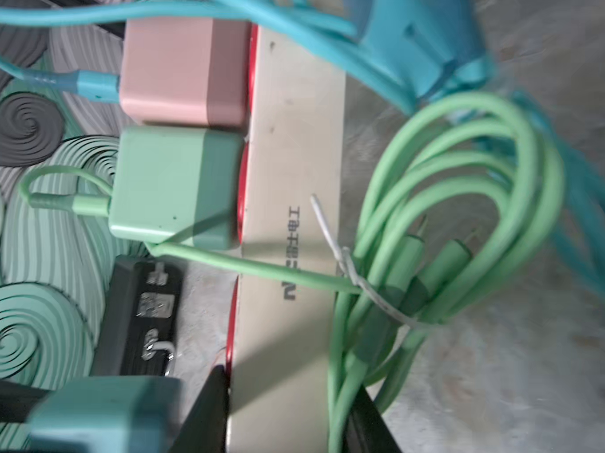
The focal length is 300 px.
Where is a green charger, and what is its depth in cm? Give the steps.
Position in the image: (173, 190)
Edge pixels: (125, 238), (137, 126)
Apparent size = sqrt((137 - 125)**2 + (238 - 126)**2) = 113 px
Actual size ~ 3.7 cm
Depth = focal length * actual size / apparent size = 300 * 3.7 / 113 = 9.8 cm
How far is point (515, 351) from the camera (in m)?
0.131
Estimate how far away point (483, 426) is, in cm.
13.5
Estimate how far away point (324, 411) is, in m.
0.078
